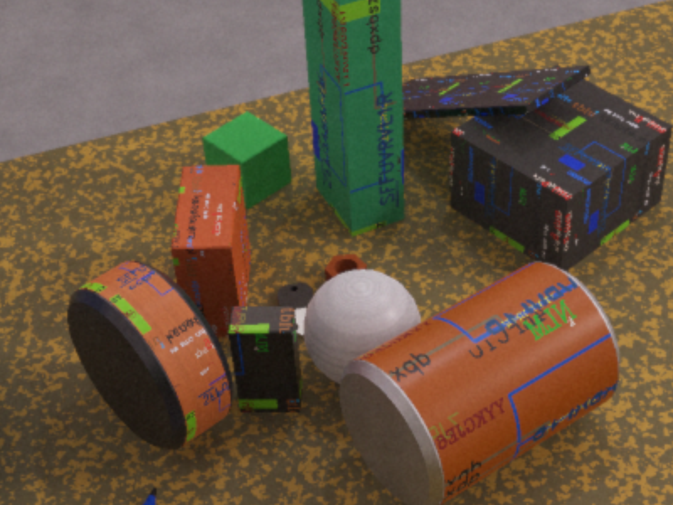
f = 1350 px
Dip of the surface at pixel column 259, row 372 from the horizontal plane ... 90°
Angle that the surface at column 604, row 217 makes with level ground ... 90°
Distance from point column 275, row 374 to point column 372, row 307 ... 6 centimeters
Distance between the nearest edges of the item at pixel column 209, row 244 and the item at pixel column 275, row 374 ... 3 centimeters
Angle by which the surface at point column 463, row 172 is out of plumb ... 0°
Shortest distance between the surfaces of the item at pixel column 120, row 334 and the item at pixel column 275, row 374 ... 1 centimeter
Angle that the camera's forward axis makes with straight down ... 48°
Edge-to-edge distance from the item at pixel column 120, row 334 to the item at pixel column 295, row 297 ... 6 centimeters
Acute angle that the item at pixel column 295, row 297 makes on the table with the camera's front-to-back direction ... 7°
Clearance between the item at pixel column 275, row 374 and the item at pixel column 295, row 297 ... 3 centimeters
